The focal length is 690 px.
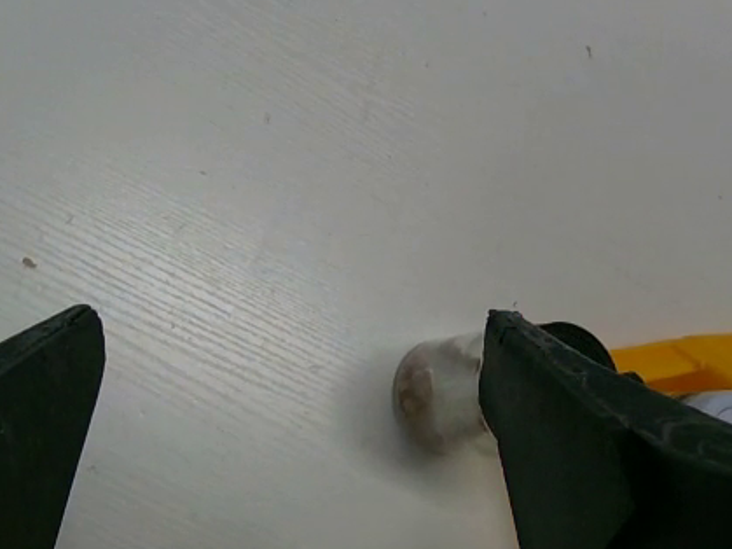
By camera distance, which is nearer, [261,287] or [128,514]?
[128,514]

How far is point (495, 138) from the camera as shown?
457mm

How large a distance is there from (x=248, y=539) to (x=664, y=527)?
0.999 ft

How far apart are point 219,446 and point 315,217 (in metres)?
0.14

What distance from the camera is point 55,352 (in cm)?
11.9

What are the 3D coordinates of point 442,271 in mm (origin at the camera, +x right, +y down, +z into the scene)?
(46, -2, 422)

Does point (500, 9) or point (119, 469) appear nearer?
point (119, 469)

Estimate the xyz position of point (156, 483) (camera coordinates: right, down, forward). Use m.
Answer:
(-0.102, 0.102, 0.332)

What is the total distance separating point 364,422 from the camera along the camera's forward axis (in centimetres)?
38.3

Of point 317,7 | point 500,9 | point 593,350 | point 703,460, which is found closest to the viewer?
point 703,460

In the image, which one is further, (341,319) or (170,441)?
(341,319)

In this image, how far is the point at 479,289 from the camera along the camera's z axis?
0.43 m

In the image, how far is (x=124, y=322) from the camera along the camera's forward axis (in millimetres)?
339

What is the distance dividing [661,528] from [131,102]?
346 millimetres

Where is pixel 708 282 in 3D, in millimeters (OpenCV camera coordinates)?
(247, 5, 513)

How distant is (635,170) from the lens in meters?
0.50

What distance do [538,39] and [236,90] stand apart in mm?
231

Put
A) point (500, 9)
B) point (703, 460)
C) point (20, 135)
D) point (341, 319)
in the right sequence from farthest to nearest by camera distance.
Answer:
1. point (500, 9)
2. point (341, 319)
3. point (20, 135)
4. point (703, 460)

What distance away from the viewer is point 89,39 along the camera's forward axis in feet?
1.17

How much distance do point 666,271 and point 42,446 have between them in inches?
18.43

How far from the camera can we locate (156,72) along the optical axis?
1.208 ft

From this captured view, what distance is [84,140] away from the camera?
0.35m

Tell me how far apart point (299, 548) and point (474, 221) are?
0.22 meters
